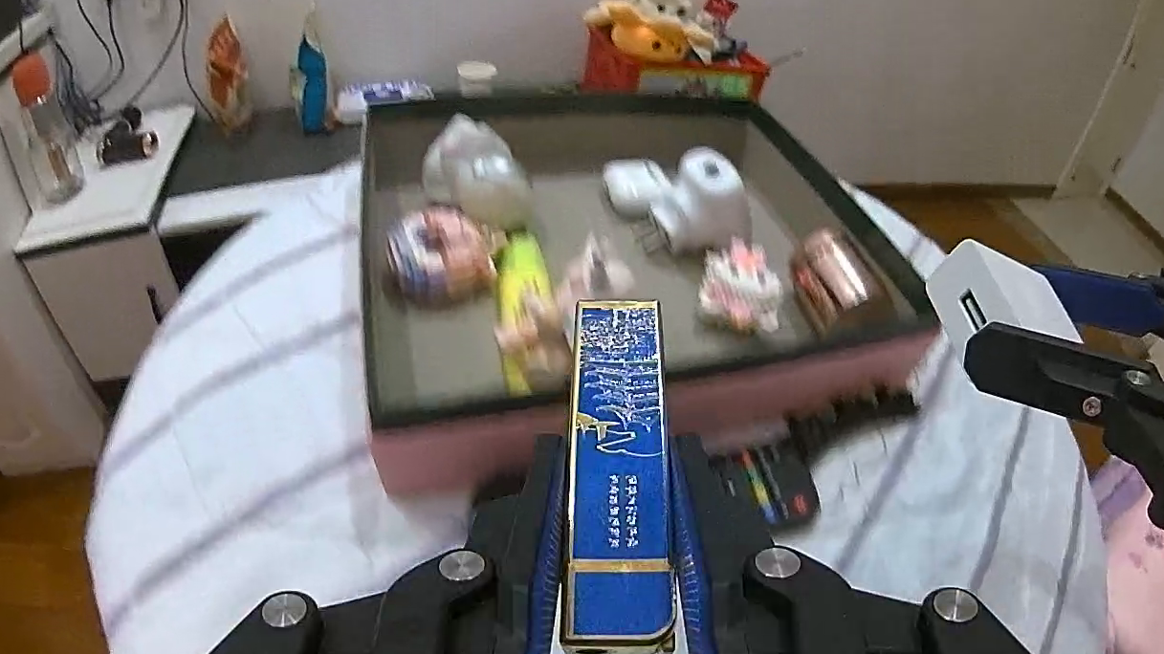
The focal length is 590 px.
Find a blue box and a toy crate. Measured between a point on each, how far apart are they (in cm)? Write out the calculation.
Blue box: pixel (617, 605), depth ≈ 8.6 cm
Toy crate: pixel (612, 70), depth ≈ 106.2 cm
Gap across the image ≈ 48.8 cm
Depth gap = 106.2 − 8.6 = 97.6 cm
Straight-line distance = √(gap across the image² + depth gap²) = √(48.8² + 97.6²) = 109.1 cm
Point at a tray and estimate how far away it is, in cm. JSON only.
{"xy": [447, 424], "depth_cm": 19.5}
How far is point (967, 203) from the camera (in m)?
2.126
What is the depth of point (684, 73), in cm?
104.1
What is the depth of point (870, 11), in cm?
135.4
